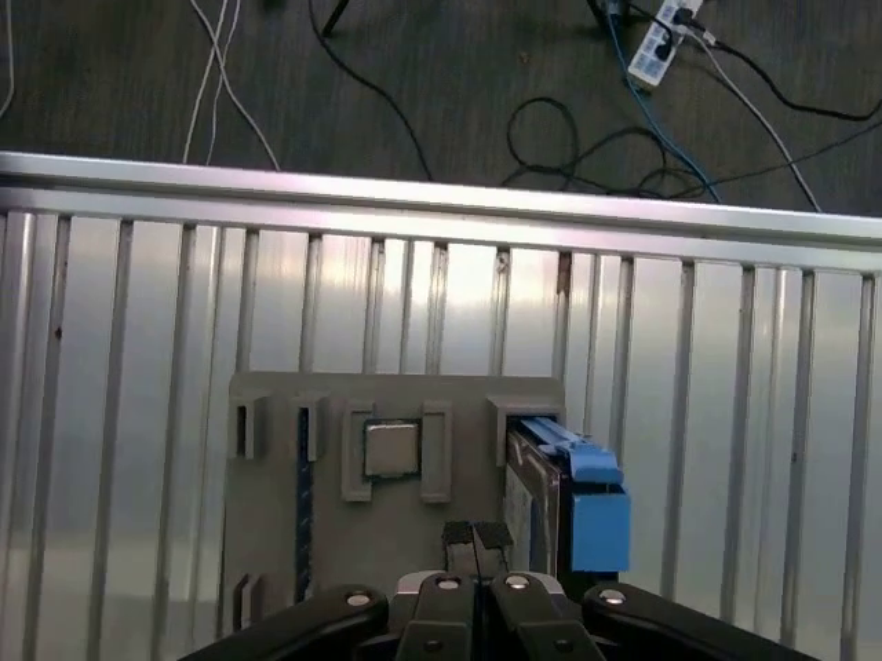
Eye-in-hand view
[request] If the disk and the small grey chip near 389,449 were lined up directly in front of the lens without changing how far each is from it, which would stay fully visible, the disk or the small grey chip near 389,449?
[reply] the disk
[request] Would a robot that believes the small grey chip near 389,449 is further right than the disk in this view be mistaken?
[reply] yes
[request] If a curtain were drawn across the photo starting from the right edge, would the disk be hidden before the centre is?
[reply] yes
[request] With depth measured from the camera, does `depth(the small grey chip near 389,449) > depth(the disk)` hold?
[reply] yes
[request] If only the right half of the picture were kept, would the part of the tray near 277,523 be cropped out?
[reply] yes
